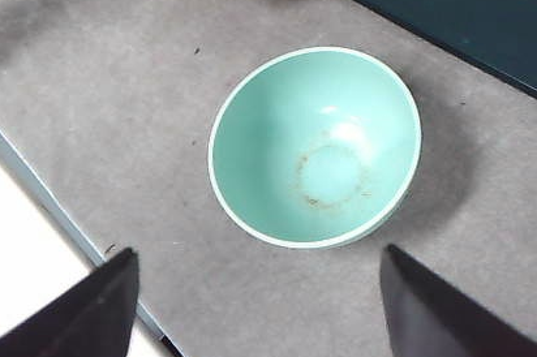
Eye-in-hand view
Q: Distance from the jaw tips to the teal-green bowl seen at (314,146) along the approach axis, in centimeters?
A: 24.6
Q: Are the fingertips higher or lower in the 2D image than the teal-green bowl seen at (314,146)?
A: Lower.
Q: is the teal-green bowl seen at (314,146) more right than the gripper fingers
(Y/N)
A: Y.
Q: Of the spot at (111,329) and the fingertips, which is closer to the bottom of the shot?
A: The spot at (111,329).
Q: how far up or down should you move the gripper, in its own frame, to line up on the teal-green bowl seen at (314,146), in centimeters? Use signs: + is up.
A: -7.9
